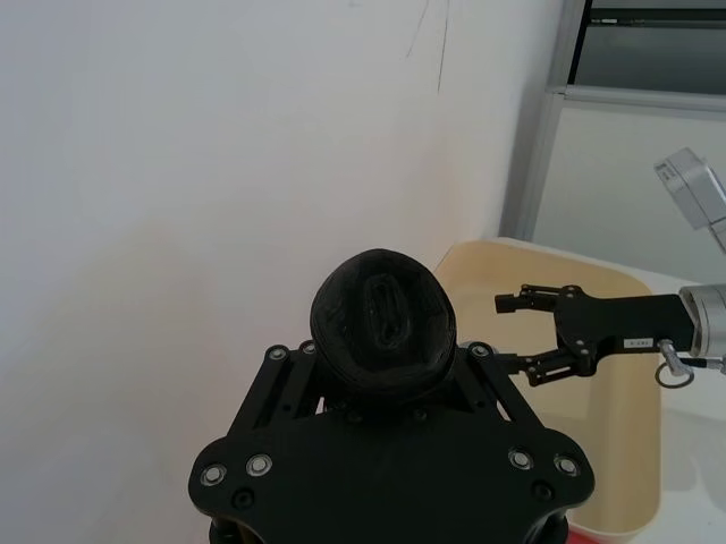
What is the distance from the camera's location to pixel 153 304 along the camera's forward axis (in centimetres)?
19.1

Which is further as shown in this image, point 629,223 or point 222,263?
point 629,223

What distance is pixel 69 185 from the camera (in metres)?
0.15

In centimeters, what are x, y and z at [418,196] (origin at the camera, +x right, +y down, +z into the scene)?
(5.8, -7.9, 46.2)

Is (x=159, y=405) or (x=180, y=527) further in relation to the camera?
(x=180, y=527)

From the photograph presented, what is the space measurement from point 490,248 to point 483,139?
0.15 meters

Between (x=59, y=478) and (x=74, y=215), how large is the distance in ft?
0.34

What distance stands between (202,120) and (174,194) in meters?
0.04

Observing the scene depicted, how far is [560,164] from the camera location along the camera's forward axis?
94.7 centimetres

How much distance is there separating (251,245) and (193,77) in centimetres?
8.9

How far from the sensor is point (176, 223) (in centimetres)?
19.3

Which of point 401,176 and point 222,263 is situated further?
point 401,176

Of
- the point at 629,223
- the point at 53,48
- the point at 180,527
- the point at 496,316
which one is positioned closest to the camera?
the point at 53,48

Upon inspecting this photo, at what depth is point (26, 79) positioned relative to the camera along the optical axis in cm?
13.2

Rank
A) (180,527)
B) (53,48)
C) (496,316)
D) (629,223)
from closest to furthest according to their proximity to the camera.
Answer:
(53,48), (180,527), (496,316), (629,223)

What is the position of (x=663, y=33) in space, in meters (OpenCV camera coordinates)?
(0.688, -0.549, 1.009)

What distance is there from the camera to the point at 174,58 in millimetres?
173

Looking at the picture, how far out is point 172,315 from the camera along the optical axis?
202 mm

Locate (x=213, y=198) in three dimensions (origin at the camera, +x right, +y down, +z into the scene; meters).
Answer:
(-0.070, -0.035, 0.209)

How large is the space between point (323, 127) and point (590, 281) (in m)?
0.47

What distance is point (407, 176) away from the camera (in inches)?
16.70

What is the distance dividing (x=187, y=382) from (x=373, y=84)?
237 millimetres

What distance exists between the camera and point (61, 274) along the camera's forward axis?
6.04 inches
